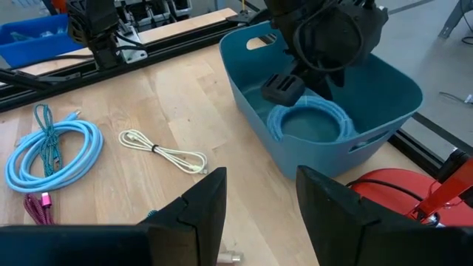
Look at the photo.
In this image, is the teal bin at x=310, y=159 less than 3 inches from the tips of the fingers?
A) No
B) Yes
A
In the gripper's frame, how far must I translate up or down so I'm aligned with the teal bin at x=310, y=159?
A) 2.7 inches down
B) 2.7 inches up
A
